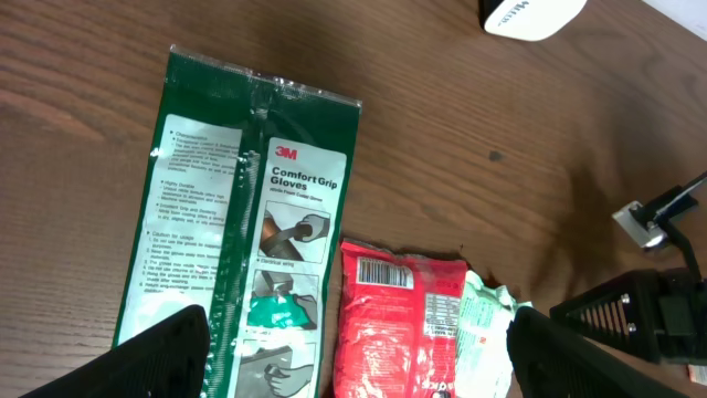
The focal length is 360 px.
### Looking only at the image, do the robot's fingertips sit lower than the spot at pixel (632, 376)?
Nope.

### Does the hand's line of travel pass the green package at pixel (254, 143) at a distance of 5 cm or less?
Nope.

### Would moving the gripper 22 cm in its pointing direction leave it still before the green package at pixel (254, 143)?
Nope.

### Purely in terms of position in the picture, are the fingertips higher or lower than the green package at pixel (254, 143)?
Lower.

